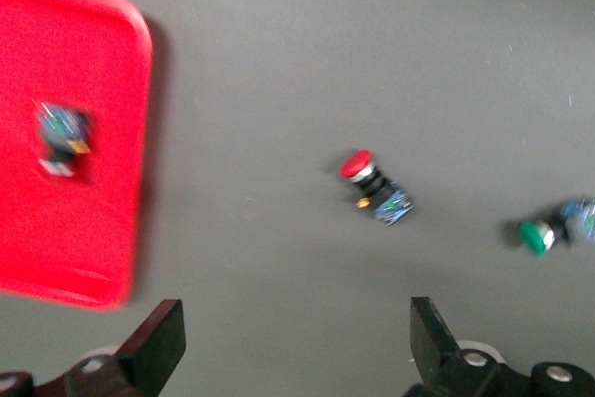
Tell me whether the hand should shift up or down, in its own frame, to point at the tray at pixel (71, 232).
down

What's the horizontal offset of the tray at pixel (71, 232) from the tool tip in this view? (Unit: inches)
11.0 to the left

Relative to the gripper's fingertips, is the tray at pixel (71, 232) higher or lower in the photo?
higher

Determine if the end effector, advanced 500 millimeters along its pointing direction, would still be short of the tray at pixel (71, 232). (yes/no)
no

